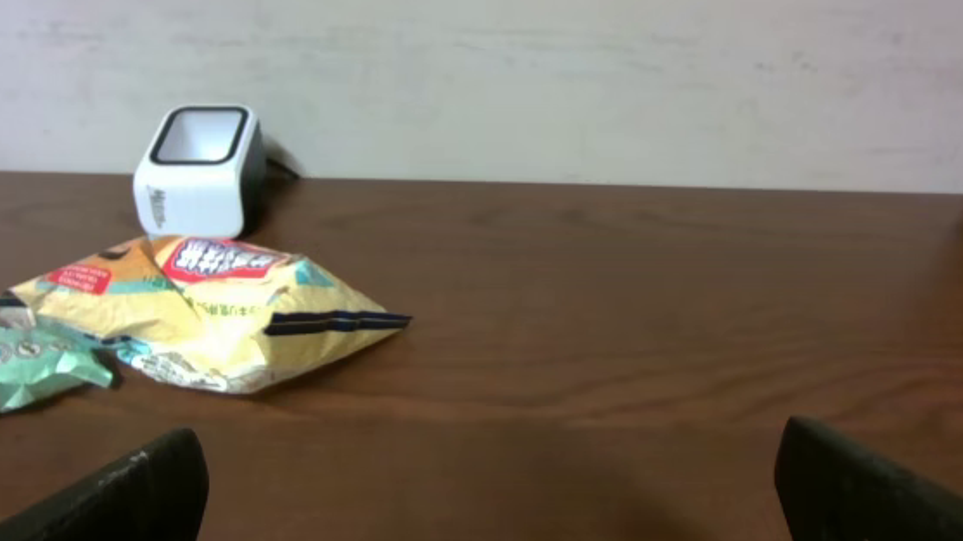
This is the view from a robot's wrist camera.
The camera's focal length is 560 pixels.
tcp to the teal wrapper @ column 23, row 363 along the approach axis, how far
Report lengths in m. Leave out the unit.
0.189
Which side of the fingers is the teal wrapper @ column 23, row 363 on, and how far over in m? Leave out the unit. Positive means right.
-0.259
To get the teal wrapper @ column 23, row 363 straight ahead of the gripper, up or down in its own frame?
down
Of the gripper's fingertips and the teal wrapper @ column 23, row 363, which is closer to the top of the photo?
the teal wrapper @ column 23, row 363
